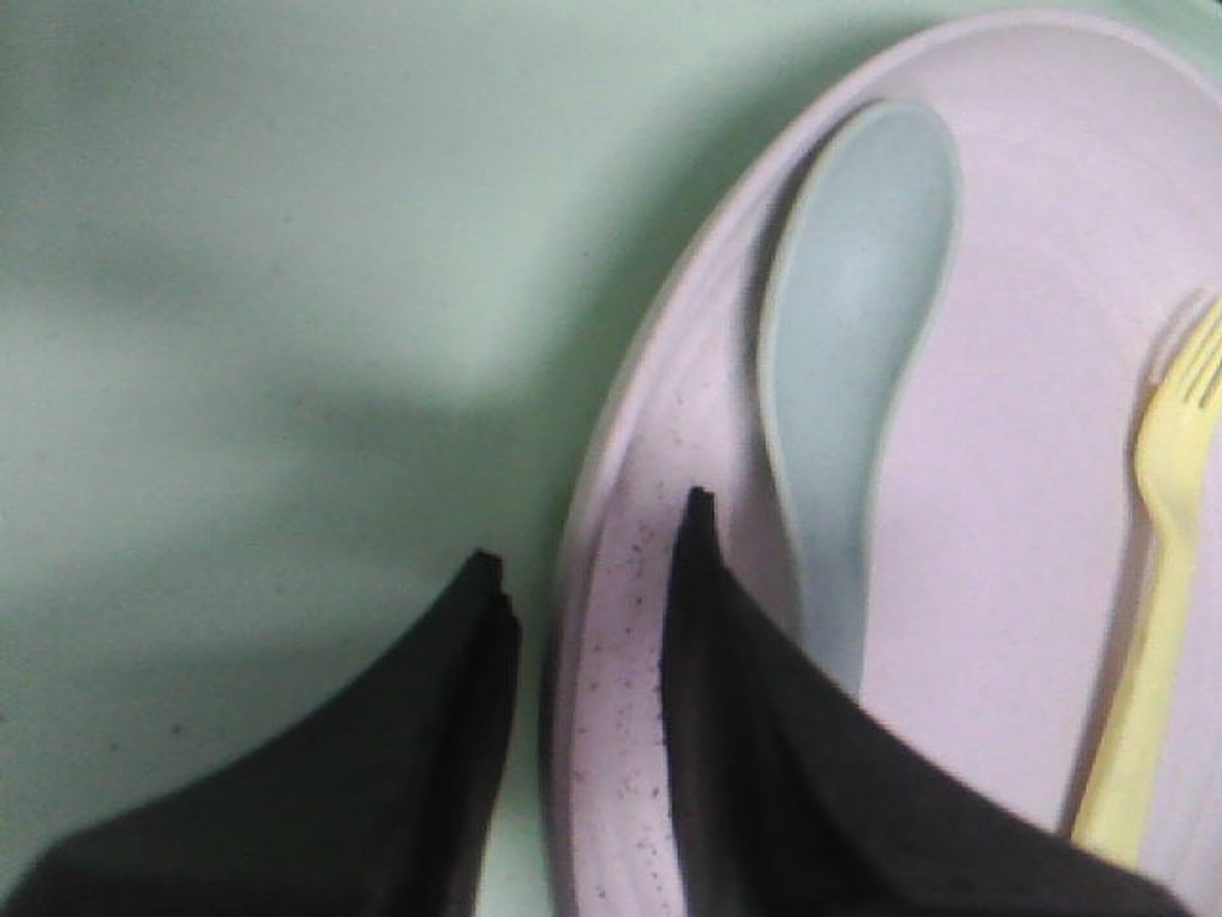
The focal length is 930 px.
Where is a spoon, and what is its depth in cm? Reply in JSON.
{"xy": [871, 224], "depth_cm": 15.0}
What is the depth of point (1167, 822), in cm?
22.6
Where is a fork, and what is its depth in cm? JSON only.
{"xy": [1186, 405], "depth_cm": 21.6}
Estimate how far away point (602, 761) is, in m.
0.14
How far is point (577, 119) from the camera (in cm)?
13.9
